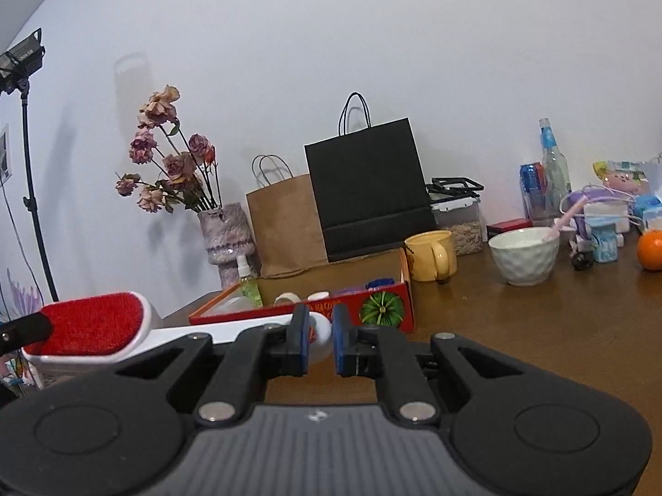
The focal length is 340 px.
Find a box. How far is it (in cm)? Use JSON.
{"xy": [370, 304], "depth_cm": 42.7}
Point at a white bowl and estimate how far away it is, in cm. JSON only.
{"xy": [525, 259], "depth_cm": 42.7}
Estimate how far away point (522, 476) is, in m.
0.034
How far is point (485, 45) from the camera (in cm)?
71.2
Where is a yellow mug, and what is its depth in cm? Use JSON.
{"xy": [431, 252], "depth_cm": 60.0}
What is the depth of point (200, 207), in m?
0.894
